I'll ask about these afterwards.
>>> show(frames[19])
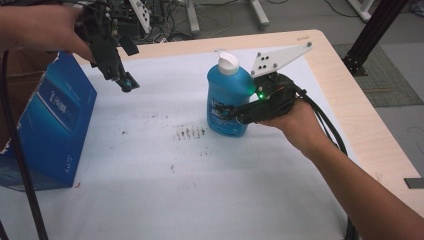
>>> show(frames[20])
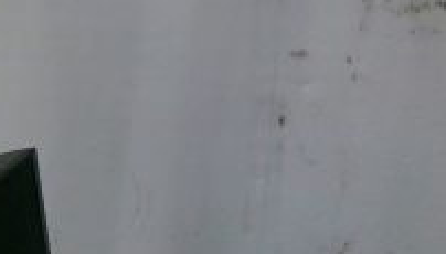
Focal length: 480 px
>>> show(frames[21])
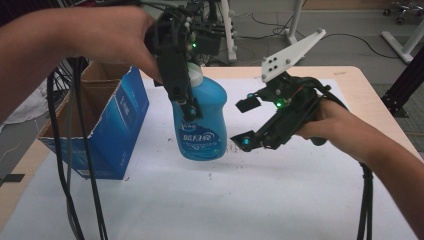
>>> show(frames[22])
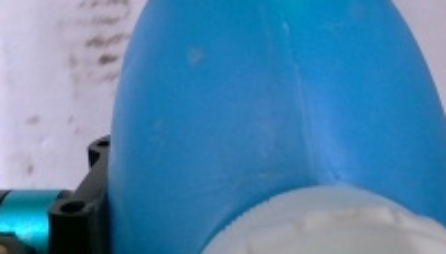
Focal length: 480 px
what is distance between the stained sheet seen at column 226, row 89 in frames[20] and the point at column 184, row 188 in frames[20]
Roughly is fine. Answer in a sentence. That's roughly 0.05 metres.
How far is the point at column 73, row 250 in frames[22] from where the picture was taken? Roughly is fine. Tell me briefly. About 0.08 metres.
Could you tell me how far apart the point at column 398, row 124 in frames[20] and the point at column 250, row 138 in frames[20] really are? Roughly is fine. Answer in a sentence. They're about 0.07 metres apart.
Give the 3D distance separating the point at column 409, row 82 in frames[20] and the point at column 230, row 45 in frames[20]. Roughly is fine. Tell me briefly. Close to 0.09 metres.
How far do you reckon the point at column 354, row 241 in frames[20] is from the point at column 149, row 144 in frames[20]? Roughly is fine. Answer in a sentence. My estimate is 0.11 metres.
